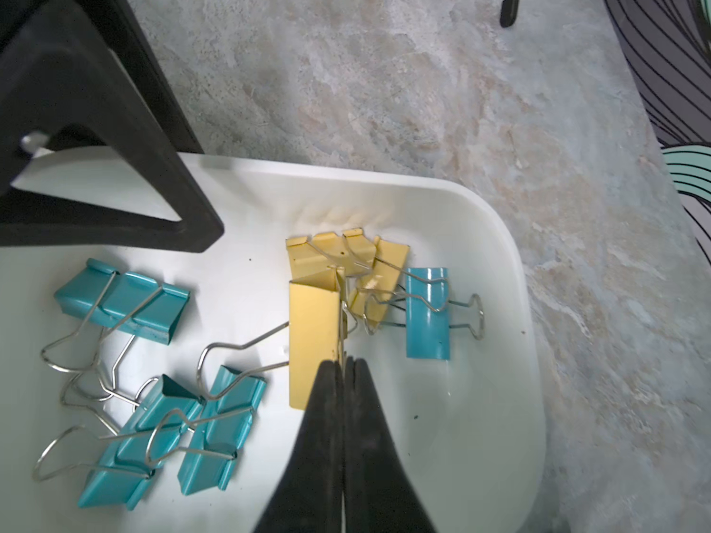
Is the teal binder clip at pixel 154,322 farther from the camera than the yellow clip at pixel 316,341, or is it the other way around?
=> The teal binder clip.
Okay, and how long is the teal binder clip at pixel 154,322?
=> About 5.4 cm.
